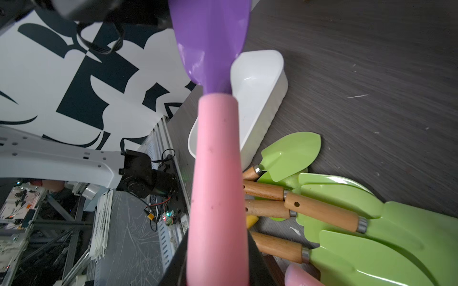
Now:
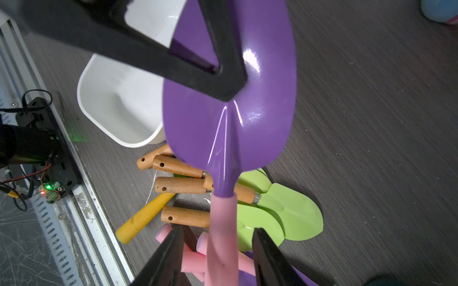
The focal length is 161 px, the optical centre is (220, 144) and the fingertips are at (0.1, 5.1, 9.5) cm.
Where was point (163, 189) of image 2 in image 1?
[245, 210]
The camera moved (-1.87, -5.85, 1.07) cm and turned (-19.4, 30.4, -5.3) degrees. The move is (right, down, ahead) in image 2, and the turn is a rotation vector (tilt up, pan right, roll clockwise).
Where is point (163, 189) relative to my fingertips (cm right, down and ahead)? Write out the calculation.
Same point in image 1: (245, 210)
Lens distortion: small
Corrected for the turn = (245, 210) rotated by (19.4, -30.4, 5.3) degrees = (153, 151)
Shift in y = 151 − 189 = -38 px
Pixels from centre = 151 − 144 = 7 px
Depth = (focal length × move down − pixels from centre × move ahead) ÷ shift = (161 × (-5.85) − 7 × 1.07) ÷ (-38) = (-941.85 − 7.49) ÷ (-38) = -949.34 ÷ (-38) = 25.0 cm
Right of the camera ≈ -8.9 cm
Down from the camera ≈ 6.6 cm
Offset = (right, down, depth) − fingertips = (-8.9, 6.6, 25.0) − (0.1, 5.1, 9.5) = (-9.0, 1.5, 15.5) cm
If I closed now, would that point be between the fingertips? no
